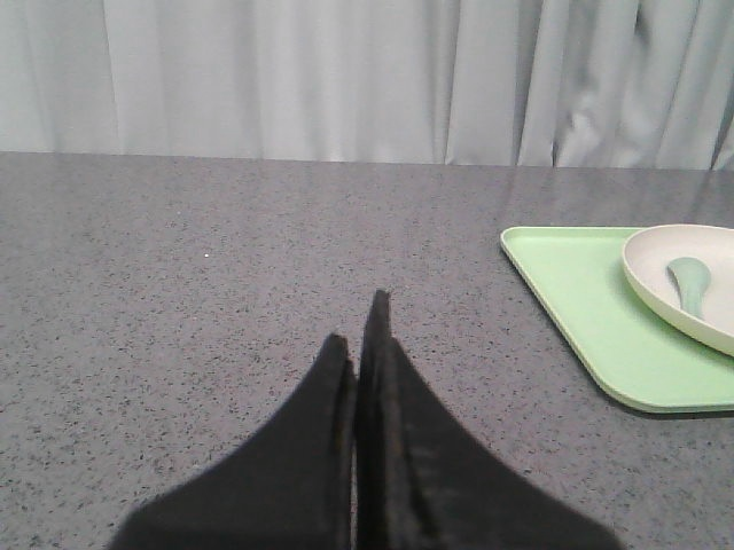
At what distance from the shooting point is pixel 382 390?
3.78 inches

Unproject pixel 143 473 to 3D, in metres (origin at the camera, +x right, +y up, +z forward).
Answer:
(-0.122, -0.122, 0.309)

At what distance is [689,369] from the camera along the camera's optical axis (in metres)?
0.421

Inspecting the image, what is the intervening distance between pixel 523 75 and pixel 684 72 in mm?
232

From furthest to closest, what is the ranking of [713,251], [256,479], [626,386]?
[713,251], [626,386], [256,479]

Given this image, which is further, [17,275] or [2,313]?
[17,275]

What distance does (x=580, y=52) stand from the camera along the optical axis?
0.771m

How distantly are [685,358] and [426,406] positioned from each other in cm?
41.9

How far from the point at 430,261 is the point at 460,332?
0.384ft

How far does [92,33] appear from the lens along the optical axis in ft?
2.227

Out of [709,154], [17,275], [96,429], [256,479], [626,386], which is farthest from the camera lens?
[709,154]

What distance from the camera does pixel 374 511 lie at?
8.4 cm

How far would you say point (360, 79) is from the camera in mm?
741

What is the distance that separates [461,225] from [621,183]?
1.001 feet

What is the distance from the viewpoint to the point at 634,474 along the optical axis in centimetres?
33.2

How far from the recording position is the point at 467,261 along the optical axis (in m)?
0.552

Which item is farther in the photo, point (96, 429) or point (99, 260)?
point (99, 260)

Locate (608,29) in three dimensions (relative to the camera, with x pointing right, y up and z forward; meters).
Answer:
(0.316, 0.289, 0.744)

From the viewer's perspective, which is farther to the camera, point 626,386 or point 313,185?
point 313,185

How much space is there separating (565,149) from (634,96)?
115 mm

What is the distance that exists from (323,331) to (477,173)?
0.437 m

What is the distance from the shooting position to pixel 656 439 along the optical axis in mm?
359

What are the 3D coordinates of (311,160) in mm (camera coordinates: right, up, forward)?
(-79, 124, 789)
